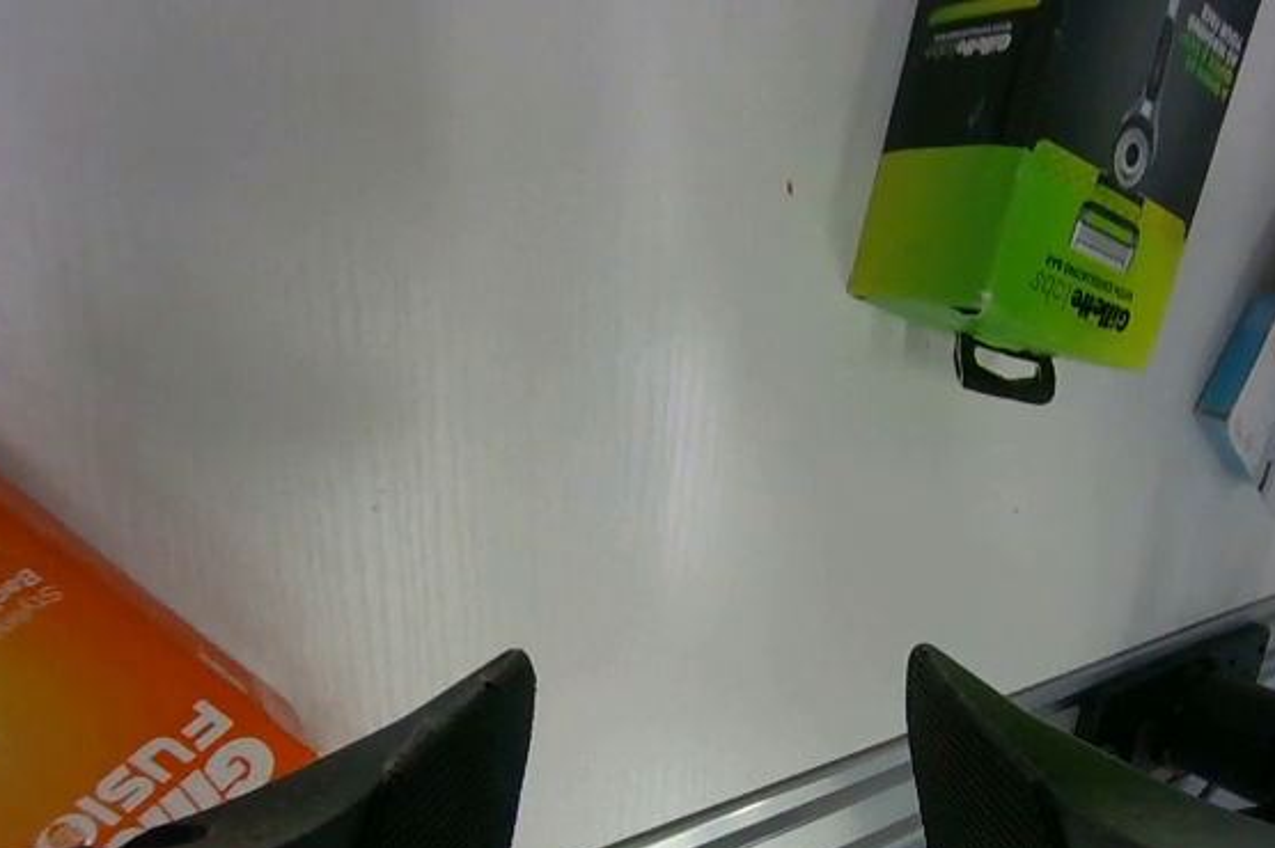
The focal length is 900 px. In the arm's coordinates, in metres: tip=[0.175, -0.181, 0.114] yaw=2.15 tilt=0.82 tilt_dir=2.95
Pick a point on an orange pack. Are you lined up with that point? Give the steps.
Orange pack: at (118, 723)
Where the gripper would land if lowered straight down: (462, 518)
Offset right in the picture ~ -0.082 m
Offset up in the picture ~ -0.022 m
Picture right, in the arm's axes = (cos(yaw), sin(yaw)) = (cos(2.15), sin(2.15)) = (-0.547, 0.837)
Picture up, in the arm's axes = (-sin(yaw), cos(yaw)) = (-0.837, -0.547)
Move = offset right * picture right + offset up * picture up = -0.082 * (-0.547, 0.837) + (-0.022) * (-0.837, -0.547) = (0.063, -0.057) m
Goal = tip + move = (0.175, -0.181) + (0.063, -0.057) = (0.238, -0.238) m
Length of the move = sqrt(0.063**2 + (-0.057)**2) = 0.085 m
Lined up (within 0.02 m)? 0.085 >= 0.02, so no
